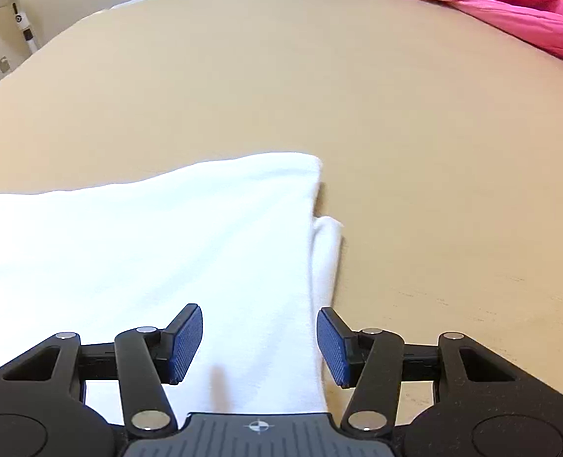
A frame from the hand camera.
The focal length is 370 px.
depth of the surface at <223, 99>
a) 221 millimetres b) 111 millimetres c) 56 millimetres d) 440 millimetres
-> d
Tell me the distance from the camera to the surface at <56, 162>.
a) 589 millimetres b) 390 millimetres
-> b
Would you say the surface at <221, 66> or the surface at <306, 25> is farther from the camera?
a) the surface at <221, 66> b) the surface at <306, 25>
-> b
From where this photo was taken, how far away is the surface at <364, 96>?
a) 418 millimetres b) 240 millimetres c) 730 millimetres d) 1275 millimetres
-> a
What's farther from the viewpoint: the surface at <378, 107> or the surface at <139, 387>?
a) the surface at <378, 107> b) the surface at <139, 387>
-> a
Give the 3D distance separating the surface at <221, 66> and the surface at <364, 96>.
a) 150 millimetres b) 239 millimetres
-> b
